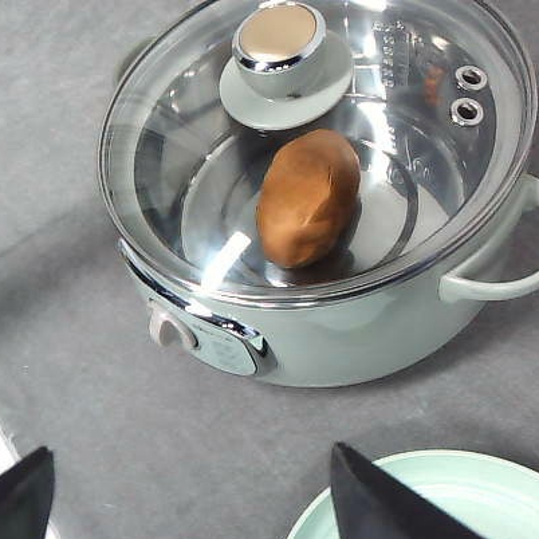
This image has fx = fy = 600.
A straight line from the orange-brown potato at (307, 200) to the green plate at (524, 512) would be 21.4 cm long.
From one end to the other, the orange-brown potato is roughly 8.8 cm.
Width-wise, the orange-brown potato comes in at 6.1 cm.
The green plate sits 33.9 cm from the camera.
